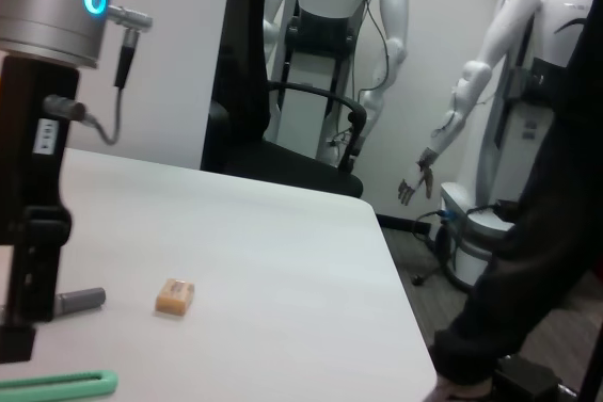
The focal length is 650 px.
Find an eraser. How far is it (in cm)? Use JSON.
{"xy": [174, 298], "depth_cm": 47.6}
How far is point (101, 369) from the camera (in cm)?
40.2
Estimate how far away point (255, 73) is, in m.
2.073
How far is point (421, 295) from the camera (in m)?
2.419
